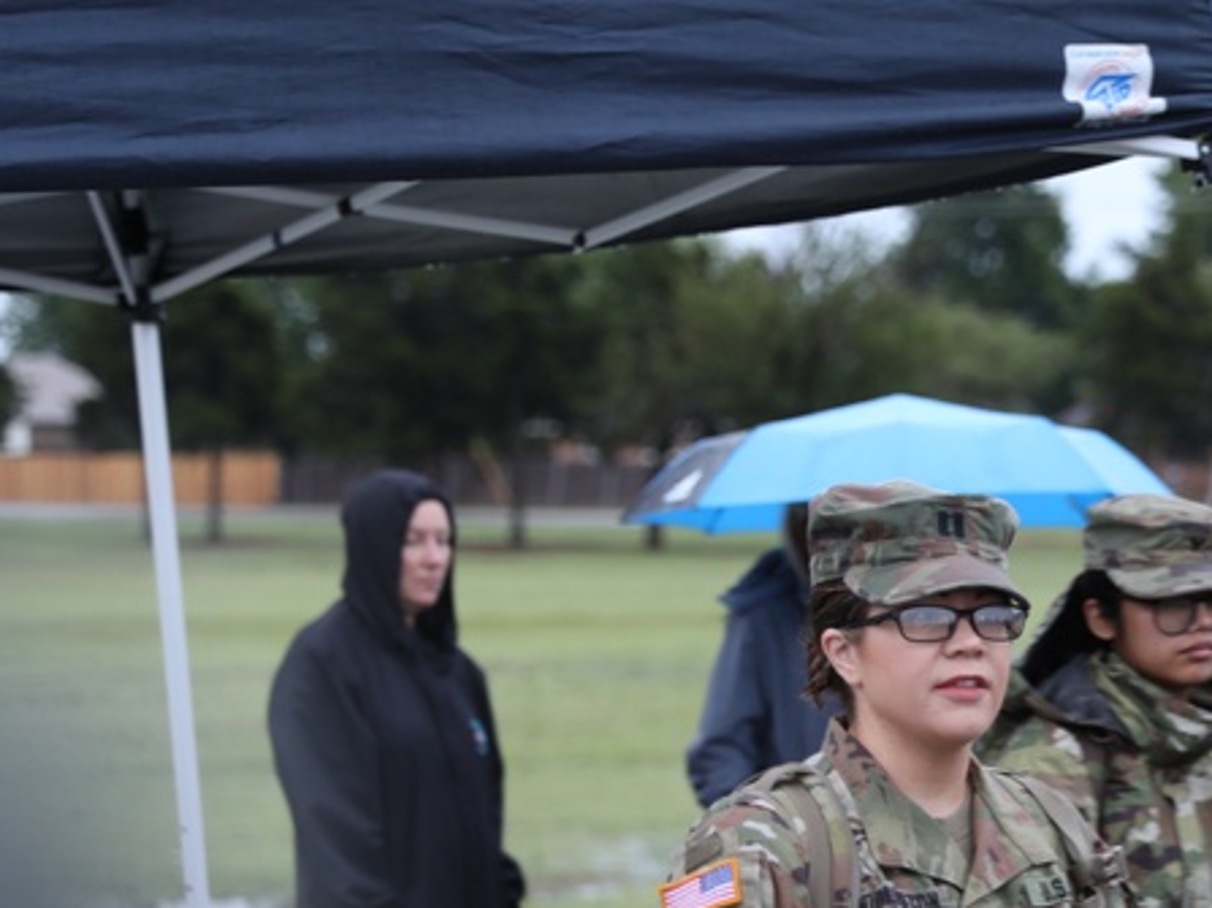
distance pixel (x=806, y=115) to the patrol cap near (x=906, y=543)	0.59 metres
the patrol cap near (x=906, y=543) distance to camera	4.37 metres
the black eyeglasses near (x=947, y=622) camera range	4.29 metres
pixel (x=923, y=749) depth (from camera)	4.30 metres
